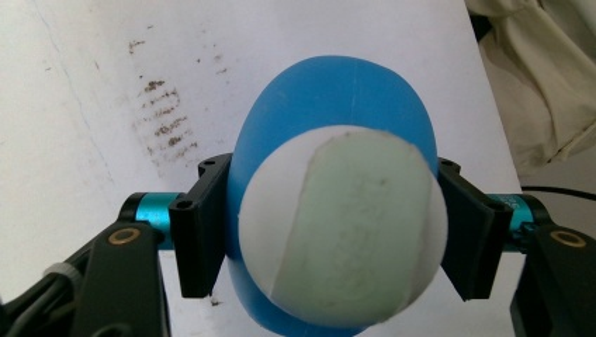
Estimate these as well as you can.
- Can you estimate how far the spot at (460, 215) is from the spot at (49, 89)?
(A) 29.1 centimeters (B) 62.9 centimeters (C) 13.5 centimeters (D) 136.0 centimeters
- A
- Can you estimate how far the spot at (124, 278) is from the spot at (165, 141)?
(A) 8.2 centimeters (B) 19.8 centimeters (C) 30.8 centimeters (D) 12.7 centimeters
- B
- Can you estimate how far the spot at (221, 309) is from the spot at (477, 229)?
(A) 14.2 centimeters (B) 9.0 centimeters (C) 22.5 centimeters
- C
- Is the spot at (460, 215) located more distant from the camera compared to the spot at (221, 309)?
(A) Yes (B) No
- B
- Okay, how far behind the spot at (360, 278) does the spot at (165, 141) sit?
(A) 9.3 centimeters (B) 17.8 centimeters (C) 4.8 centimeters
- B
